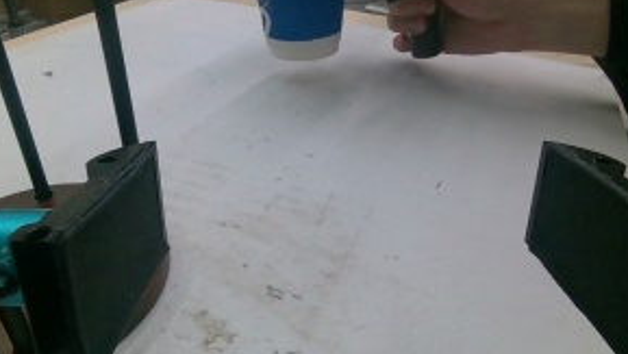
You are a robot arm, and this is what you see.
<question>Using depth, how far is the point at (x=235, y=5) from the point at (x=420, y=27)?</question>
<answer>It's about 28.1 cm.</answer>
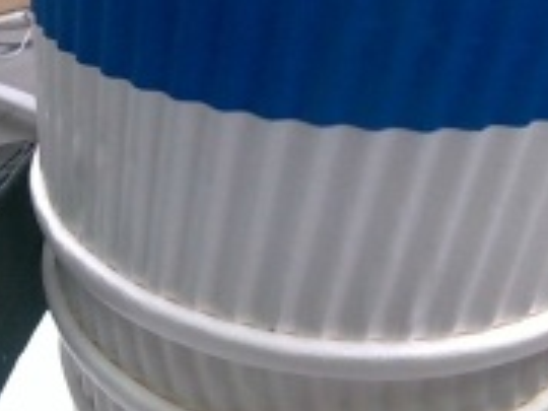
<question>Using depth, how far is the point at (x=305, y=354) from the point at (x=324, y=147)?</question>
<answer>It's about 1.7 cm.</answer>
